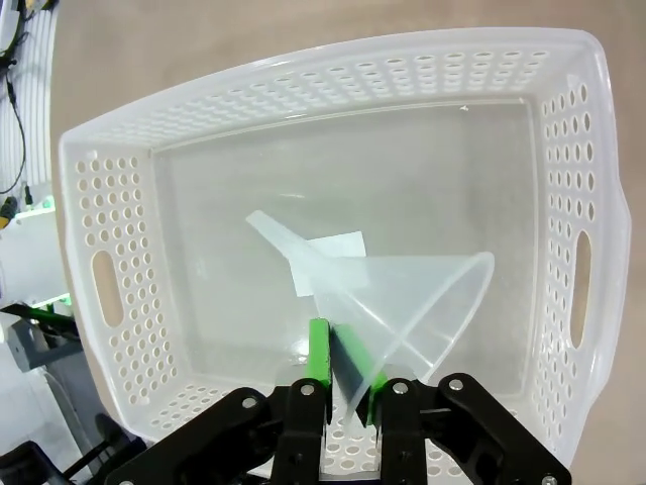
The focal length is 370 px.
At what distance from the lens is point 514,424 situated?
8.3cm

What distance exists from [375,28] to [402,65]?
0.075 meters

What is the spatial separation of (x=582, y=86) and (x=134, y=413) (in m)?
0.323

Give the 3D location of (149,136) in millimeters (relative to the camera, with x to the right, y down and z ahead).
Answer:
(-115, -71, 213)

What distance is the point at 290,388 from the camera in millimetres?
106

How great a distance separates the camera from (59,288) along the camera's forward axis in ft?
1.513

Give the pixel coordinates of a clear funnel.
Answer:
(414, 302)

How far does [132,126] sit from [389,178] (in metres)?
0.151

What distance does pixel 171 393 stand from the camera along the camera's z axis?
0.843 ft

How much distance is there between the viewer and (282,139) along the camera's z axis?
0.218m

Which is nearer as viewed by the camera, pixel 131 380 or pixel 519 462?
pixel 519 462

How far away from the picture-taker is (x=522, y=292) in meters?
0.194

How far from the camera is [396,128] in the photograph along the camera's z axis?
0.197 metres

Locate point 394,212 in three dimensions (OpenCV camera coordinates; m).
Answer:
(0.040, -0.019, 0.208)

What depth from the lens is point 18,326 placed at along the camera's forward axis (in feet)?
4.027

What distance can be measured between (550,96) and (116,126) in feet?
0.751

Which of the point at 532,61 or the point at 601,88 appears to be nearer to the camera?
the point at 601,88

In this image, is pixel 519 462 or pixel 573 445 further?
pixel 573 445
